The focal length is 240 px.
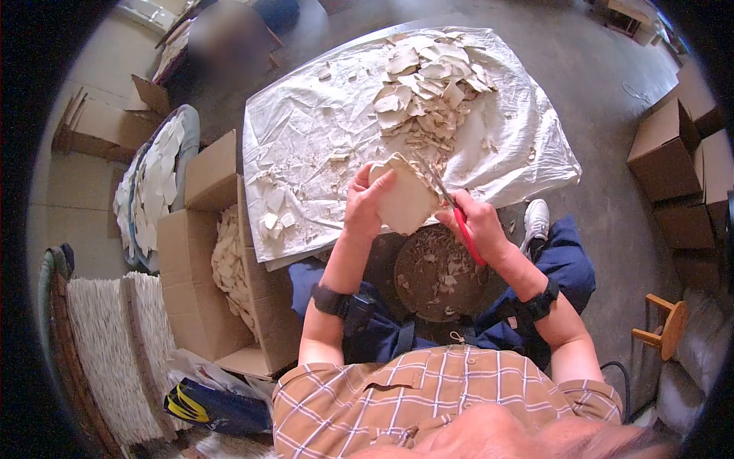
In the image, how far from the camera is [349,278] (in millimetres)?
336

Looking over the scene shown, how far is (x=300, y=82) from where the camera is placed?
55.7 cm

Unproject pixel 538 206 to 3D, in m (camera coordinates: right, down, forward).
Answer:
(0.504, -0.121, 0.640)

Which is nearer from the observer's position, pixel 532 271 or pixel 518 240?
pixel 532 271

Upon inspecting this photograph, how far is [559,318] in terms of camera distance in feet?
0.854

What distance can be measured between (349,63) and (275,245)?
550mm

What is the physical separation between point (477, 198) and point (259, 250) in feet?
1.776

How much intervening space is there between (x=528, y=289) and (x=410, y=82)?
0.493 m

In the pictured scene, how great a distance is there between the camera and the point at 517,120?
0.422 meters

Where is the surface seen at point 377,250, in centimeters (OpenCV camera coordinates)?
(-2.3, 2.3, 78.0)

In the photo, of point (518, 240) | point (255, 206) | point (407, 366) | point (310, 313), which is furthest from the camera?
point (518, 240)

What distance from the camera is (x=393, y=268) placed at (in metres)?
0.766

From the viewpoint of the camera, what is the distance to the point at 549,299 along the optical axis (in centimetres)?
27.1

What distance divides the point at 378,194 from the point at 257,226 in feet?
1.359

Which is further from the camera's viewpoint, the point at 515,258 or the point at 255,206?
the point at 255,206

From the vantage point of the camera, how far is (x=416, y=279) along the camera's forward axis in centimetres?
74.9

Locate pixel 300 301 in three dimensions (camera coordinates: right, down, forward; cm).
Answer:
(-15.4, 10.7, 40.6)

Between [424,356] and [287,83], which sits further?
[287,83]

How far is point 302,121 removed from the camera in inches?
21.52

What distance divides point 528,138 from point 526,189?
12.2cm

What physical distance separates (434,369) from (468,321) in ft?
1.130

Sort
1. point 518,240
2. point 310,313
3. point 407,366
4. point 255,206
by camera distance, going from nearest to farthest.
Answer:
1. point 407,366
2. point 310,313
3. point 255,206
4. point 518,240

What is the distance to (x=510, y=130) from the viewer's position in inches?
16.88
